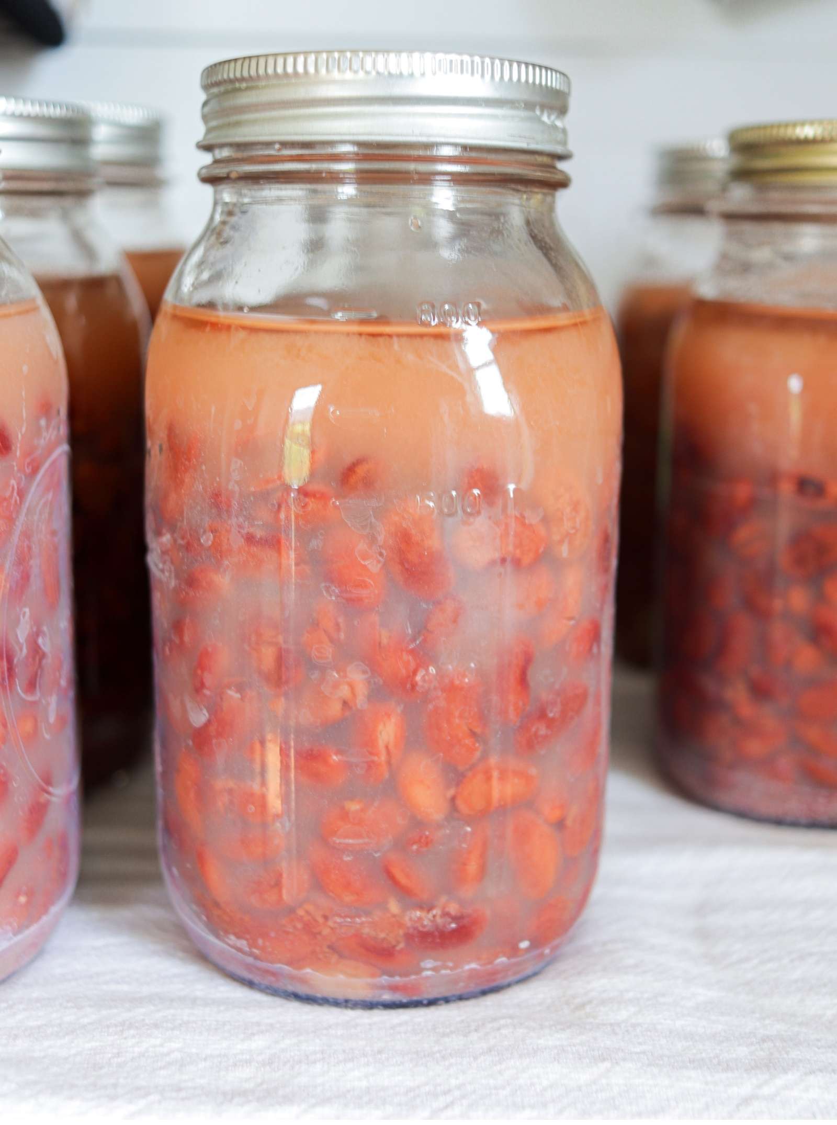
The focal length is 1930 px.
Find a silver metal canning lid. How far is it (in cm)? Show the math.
Location: (385, 101)
Edge pixels: (206, 98), (567, 105)
Apparent span = √((567 - 206)² + (105 - 98)²) = 361 px
Actual span ≈ 6.7 cm
Depth = focal length · actual span / apparent span = 1930 · 6.7 / 361 = 35.8 cm
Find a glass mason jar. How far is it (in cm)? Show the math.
Location: (383, 531)
Edge pixels: (376, 1003), (383, 58)
Apparent span = √((383 - 376)² + (1003 - 58)²) = 945 px
Actual span ≈ 18.6 cm
Depth = focal length · actual span / apparent span = 1930 · 18.6 / 945 = 38.0 cm
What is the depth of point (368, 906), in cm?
38.4
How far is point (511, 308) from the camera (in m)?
0.376
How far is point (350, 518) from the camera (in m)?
0.371
